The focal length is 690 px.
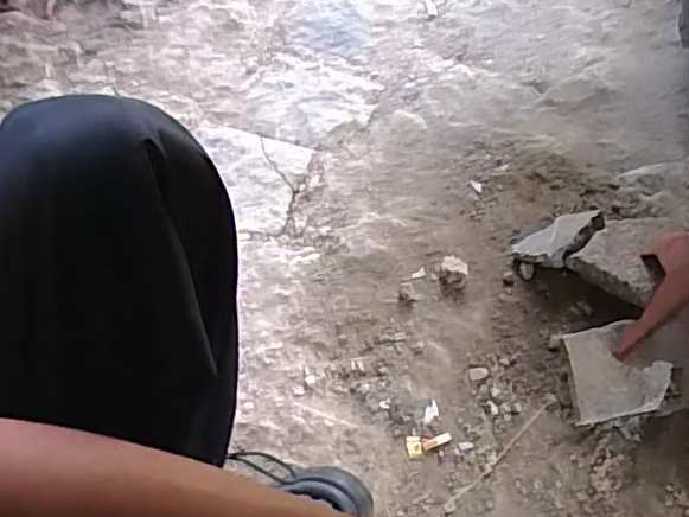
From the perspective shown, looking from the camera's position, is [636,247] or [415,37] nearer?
[636,247]

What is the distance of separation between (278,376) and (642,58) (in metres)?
0.694

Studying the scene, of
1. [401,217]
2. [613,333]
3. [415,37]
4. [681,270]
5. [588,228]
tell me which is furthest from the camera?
[415,37]

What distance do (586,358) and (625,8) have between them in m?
0.622

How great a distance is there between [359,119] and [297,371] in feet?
1.223

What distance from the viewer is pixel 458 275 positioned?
805mm

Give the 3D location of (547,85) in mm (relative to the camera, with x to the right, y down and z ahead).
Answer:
(293, -251, 979)

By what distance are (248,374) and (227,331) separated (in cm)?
32.8

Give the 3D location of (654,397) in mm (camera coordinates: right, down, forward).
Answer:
(316, 143, 669)

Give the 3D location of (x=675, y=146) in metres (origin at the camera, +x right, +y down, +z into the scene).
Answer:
(0.448, -0.154, 0.890)

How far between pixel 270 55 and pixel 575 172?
0.480 meters

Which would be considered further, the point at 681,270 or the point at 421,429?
the point at 421,429

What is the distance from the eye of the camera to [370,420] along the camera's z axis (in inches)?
29.02

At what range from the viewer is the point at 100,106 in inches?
15.14

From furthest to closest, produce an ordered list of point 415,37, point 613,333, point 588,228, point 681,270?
point 415,37, point 588,228, point 613,333, point 681,270

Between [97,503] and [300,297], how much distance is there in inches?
20.48

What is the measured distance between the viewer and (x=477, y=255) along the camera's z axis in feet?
2.738

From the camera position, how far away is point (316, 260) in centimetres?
85.3

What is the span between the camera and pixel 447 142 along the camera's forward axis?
930 millimetres

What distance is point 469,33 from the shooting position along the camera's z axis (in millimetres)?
1040

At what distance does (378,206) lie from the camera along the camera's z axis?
0.895 meters

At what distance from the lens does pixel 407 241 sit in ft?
2.820

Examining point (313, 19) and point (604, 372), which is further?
point (313, 19)
